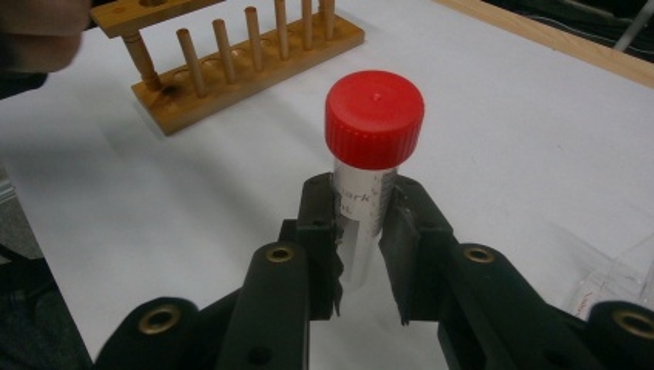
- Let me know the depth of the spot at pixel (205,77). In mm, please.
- roughly 317 mm
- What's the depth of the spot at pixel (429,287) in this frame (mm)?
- roughly 78 mm
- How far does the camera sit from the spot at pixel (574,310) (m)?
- roughly 0.200 m
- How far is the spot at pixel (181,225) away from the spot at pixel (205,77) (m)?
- roughly 0.155 m
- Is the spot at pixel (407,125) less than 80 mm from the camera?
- yes
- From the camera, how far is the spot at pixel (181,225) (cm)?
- roughly 23.4 cm
